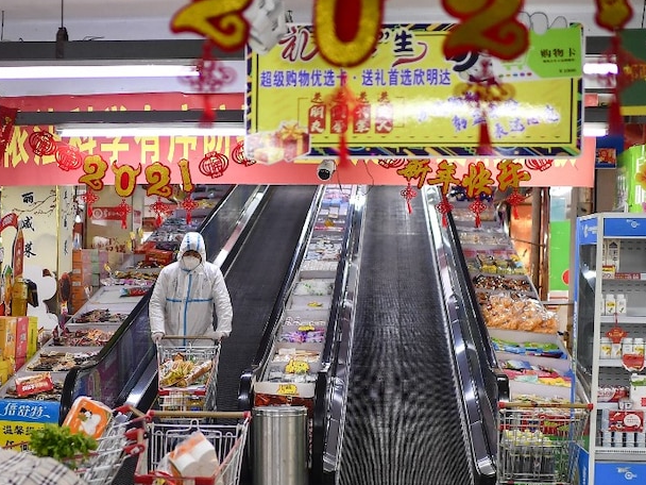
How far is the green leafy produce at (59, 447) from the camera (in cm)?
447.3
